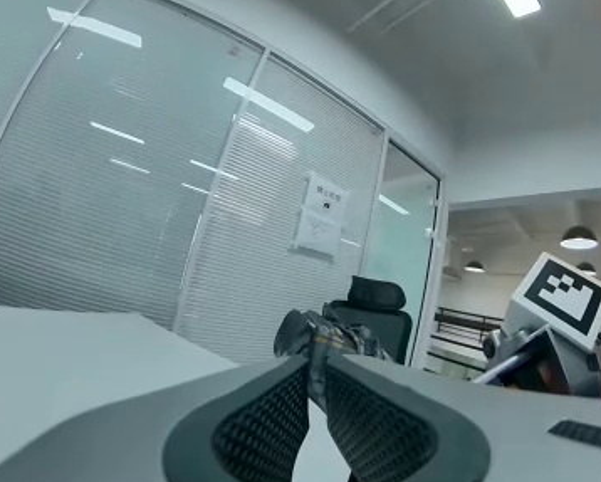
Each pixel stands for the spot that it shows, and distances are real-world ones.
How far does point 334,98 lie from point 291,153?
59.9 centimetres

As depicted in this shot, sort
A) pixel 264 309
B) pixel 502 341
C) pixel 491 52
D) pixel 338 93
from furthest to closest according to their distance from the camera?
pixel 491 52, pixel 338 93, pixel 264 309, pixel 502 341

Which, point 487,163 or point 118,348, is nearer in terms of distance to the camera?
point 118,348

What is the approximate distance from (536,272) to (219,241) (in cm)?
126.4

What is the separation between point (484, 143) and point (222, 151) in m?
2.588

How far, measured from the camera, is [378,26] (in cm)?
184.6

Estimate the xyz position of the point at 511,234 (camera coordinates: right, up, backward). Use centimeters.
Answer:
(417.1, 11.1, -411.1)

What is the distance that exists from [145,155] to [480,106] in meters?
3.247

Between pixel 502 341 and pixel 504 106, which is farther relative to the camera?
pixel 504 106

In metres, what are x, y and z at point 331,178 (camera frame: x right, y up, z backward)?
(0.203, 0.410, -1.628)

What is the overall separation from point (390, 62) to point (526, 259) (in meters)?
4.381

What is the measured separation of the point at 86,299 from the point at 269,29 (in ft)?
6.161

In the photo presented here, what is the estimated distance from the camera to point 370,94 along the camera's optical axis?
1838mm

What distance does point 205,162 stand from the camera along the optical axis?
1.224 m

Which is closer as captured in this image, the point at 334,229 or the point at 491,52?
the point at 334,229

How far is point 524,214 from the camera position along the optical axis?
3432mm

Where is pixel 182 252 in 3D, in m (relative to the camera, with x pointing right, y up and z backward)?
(-0.573, -0.059, -1.174)

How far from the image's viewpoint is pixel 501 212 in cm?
367.4

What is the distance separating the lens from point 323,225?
159.3 centimetres

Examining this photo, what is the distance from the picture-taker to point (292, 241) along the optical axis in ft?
4.872

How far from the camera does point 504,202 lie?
6.459ft

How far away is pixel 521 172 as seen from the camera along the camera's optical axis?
1.811m

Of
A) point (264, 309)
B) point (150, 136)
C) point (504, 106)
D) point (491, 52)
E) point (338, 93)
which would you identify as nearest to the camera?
point (150, 136)
